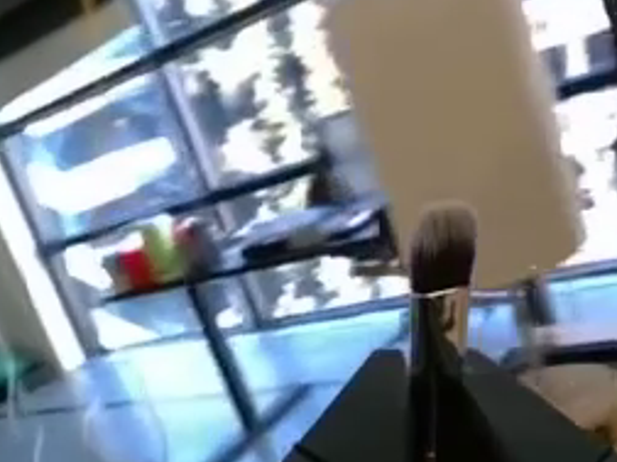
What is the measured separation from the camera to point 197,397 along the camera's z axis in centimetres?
385.4

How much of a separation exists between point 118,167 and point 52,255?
31.83 inches

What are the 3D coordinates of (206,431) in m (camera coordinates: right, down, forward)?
(-0.429, 0.855, 3.381)

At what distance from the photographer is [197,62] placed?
157.27 inches

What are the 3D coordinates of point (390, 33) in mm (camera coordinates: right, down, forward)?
(61, -147, 589)

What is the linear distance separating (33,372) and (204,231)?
2.698 m

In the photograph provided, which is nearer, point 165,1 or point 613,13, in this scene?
point 613,13

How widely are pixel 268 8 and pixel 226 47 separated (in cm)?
31.8

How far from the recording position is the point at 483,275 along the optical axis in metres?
0.614

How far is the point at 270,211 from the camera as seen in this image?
406.0 cm

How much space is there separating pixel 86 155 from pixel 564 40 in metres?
2.730

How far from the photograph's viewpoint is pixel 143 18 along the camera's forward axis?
4018mm

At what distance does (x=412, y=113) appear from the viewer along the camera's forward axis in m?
0.605

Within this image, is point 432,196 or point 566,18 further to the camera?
point 566,18

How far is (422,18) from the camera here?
577 mm

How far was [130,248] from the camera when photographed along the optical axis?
9.133 feet

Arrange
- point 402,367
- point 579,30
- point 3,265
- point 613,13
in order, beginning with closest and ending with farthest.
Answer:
point 402,367
point 613,13
point 579,30
point 3,265
